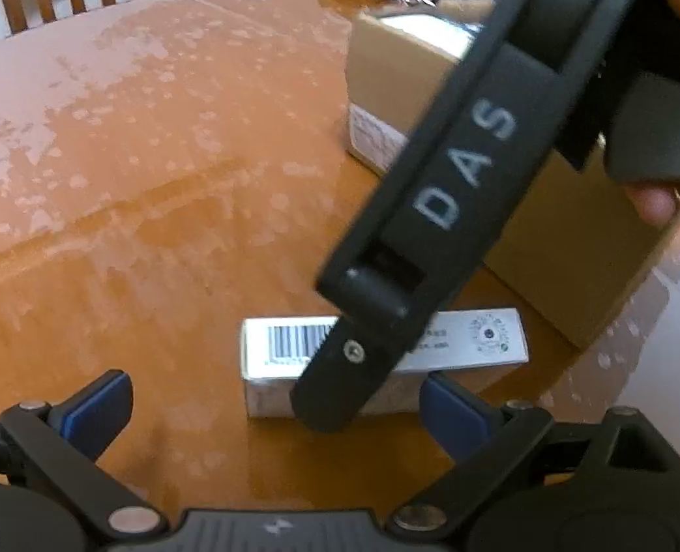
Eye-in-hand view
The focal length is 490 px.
**Question:** Is it the case that the point at <577, 10> is closer to the camera than the table at <87, 148>?
[1] No
[2] Yes
**Answer:** [2]

**Question:** Determine the distance from the large open cardboard box at <412, 83> to the table at <87, 148>.
[1] 22.5 cm
[2] 6.8 cm
[3] 12.3 cm
[4] 3.7 cm
**Answer:** [1]

**Question:** What is the true 3D distance from the point at <516, 386> to the point at <577, 10>?
[1] 10.4 cm
[2] 5.9 cm
[3] 18.6 cm
[4] 33.2 cm
**Answer:** [3]

**Question:** Please tell me whether the point at <163, 119> or the large open cardboard box at <412, 83> is farther from the camera.
[1] the point at <163, 119>
[2] the large open cardboard box at <412, 83>
**Answer:** [1]

